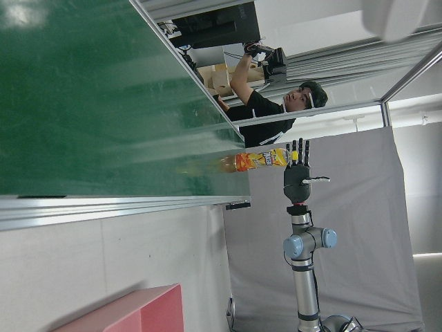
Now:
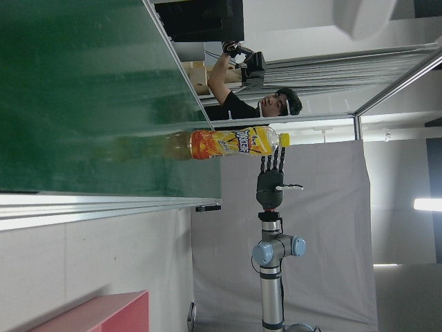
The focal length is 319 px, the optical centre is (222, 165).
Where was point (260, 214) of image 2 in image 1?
[288, 208]
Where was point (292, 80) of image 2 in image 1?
[316, 72]
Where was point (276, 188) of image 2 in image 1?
[303, 182]
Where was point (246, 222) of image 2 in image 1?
[278, 217]
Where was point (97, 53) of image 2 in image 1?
[109, 78]
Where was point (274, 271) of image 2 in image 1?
[306, 263]
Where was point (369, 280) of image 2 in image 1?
[409, 269]
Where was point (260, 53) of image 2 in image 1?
[280, 49]
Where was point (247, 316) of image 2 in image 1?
[285, 310]
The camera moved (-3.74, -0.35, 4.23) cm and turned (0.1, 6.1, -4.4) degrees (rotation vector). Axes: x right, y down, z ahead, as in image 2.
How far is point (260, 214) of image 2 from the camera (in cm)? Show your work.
Same point in image 1: (288, 208)
Lens distortion: small
Without the rotation = (288, 208) rotated by (-0.1, -6.1, 4.4) degrees = (250, 211)
Parallax in x = 250 - 260 = -10 px
Pixels from centre = 250 - 222 = 28 px
Depth = (focal length * move right - pixels from centre * move ahead) / parallax = (319 * (-3.74) - 28 * 4.23) / (-10) = (-1193.06 - 118.44) / (-10) = -1311.5 / (-10) = 131.2 cm
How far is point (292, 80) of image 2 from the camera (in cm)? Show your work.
Same point in image 1: (316, 72)
Lens distortion: small
Without the rotation = (316, 72) rotated by (-0.1, -6.1, 4.4) degrees = (287, 81)
Parallax in x = 287 - 292 = -5 px, too small to triangulate
Depth: about 295.3 cm
